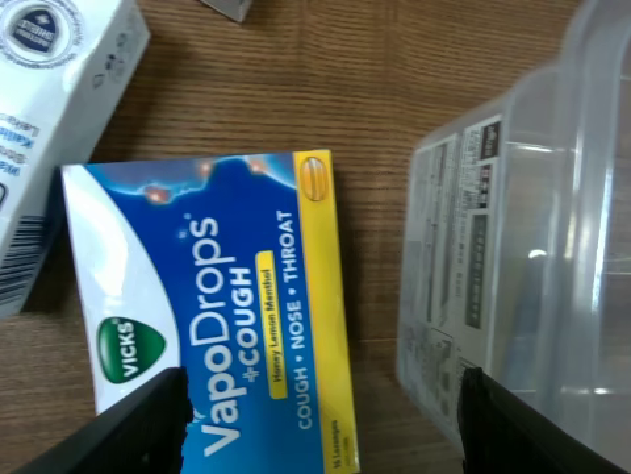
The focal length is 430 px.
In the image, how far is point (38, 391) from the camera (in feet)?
0.484

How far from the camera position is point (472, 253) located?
117 mm

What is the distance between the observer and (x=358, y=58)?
0.557ft

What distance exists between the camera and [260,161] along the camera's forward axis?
0.136 m

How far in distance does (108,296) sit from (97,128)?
0.188 ft

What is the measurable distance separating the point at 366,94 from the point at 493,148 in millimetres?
74

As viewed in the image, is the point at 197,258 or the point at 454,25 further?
the point at 454,25

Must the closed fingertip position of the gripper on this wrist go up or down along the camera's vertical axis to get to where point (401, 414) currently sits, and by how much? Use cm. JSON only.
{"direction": "down", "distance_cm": 4.0}

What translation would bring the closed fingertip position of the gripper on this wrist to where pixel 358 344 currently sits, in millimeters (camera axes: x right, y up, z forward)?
(16, -9, 77)

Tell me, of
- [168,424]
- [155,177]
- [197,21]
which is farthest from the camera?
[197,21]

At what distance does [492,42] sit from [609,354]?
0.515 feet

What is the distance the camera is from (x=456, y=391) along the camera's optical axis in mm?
121

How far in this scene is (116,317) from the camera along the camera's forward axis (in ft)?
0.411

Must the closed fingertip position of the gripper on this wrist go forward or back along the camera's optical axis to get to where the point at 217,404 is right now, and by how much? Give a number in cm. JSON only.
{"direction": "forward", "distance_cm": 3.8}

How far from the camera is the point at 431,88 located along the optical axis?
0.580ft

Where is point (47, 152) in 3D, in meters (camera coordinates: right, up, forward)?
(-0.073, 0.023, 0.118)

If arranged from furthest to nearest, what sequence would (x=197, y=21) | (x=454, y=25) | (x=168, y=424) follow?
(x=454, y=25)
(x=197, y=21)
(x=168, y=424)

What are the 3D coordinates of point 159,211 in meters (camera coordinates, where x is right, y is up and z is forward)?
(-0.047, 0.008, 0.129)

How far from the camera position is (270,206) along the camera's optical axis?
136 mm

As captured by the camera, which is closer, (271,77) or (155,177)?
(155,177)

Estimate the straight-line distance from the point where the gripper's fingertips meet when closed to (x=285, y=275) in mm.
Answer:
49

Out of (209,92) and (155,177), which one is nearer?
(155,177)

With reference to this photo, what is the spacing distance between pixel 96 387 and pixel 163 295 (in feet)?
0.108

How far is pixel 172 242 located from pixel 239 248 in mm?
20

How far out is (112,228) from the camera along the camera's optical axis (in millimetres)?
126

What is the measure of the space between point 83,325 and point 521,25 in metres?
0.216

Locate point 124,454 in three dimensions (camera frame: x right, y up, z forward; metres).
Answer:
(-0.030, -0.034, 0.068)
